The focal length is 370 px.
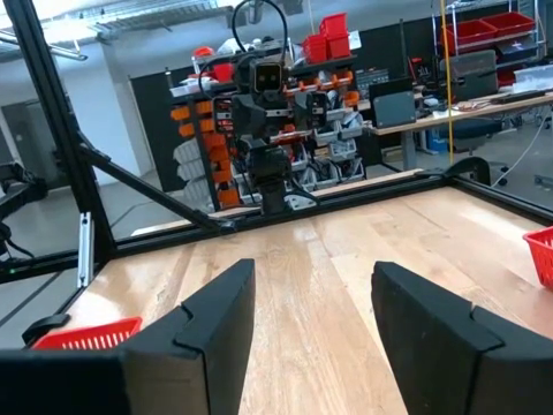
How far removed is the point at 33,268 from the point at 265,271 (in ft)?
1.645

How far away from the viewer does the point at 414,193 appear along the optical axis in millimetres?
750

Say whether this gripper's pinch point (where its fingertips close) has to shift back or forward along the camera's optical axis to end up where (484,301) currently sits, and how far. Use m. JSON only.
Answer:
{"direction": "forward", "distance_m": 0.279}

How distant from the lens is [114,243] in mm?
737

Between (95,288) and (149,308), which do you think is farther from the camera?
(95,288)

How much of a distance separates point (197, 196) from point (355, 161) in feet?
3.933

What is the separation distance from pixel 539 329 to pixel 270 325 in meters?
0.260

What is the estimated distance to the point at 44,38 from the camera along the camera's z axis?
0.609 m

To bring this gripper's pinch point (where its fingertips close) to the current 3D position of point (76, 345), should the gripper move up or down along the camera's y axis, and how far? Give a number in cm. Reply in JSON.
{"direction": "down", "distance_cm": 12.3}

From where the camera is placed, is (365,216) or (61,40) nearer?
(365,216)

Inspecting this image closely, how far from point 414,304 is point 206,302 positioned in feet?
0.142

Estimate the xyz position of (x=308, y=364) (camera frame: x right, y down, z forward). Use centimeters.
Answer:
(2.9, 14.7, 34.9)

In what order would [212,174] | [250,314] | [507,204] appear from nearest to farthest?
1. [250,314]
2. [507,204]
3. [212,174]

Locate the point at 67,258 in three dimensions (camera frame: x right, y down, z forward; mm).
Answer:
(-413, 101, 737)

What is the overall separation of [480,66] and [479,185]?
8.884ft

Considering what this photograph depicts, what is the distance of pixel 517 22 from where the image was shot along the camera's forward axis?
3.671 m

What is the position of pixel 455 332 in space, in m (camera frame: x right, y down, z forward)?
(0.031, 0.022, 0.065)

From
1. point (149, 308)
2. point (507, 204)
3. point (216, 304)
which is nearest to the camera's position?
point (216, 304)

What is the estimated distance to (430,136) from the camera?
11.551 feet

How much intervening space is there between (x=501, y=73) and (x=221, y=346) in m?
3.651

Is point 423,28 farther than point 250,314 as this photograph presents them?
Yes

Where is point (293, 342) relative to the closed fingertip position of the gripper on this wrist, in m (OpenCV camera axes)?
(0.007, 0.119, 0.275)

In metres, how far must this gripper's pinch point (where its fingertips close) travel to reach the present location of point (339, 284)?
0.384

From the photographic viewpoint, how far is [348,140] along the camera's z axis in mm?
2301

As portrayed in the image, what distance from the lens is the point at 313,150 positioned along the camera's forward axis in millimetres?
2413

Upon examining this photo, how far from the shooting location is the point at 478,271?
443 mm

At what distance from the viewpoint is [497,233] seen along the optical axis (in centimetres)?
52.2
